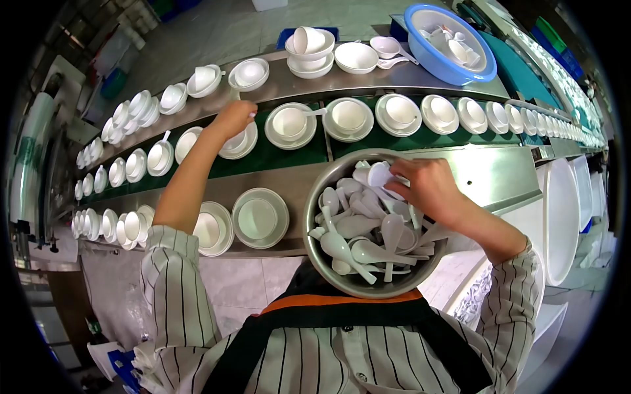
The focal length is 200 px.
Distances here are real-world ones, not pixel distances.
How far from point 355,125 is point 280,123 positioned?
188mm

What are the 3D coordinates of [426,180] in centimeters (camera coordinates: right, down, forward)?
(14.2, -0.7, 22.8)

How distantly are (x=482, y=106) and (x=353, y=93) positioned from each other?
1.408 feet

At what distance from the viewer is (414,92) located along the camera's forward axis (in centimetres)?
48.0

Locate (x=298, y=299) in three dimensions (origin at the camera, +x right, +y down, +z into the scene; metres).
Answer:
(-0.021, 0.162, 0.256)

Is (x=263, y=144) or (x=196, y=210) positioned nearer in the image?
(x=196, y=210)

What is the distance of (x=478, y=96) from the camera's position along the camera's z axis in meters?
0.454

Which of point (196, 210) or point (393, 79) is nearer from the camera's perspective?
point (196, 210)

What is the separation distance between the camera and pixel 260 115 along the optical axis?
1.701 ft

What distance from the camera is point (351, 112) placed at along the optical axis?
0.465m

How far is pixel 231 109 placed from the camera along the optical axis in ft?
1.161

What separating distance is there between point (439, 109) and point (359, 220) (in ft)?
1.305

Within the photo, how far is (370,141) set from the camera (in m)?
0.471

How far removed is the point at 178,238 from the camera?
226 millimetres

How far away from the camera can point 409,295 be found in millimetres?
261

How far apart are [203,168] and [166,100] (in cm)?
38.4

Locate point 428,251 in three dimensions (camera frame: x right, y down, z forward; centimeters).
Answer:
(19.1, 10.9, 28.3)

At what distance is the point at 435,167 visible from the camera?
228mm

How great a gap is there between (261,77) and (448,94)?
0.544 metres

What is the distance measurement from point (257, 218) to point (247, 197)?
5.5 centimetres
